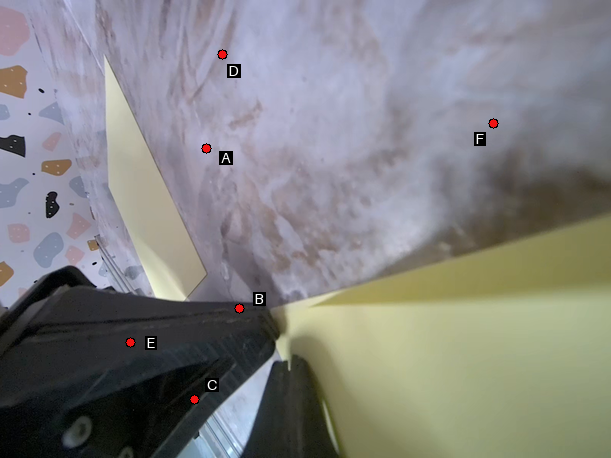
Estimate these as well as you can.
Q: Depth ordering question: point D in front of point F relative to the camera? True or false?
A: False
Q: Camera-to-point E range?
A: 7.5 centimeters or so.
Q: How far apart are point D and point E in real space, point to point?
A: About 8.7 centimeters.
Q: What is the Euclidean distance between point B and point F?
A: Best guess: 8.5 centimeters.
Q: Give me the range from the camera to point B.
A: Somewhere near 9.2 centimeters.
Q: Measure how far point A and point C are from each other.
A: ~8.7 centimeters
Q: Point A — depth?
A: Depth: 10.0 centimeters.
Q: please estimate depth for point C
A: About 8.9 centimeters from the camera.
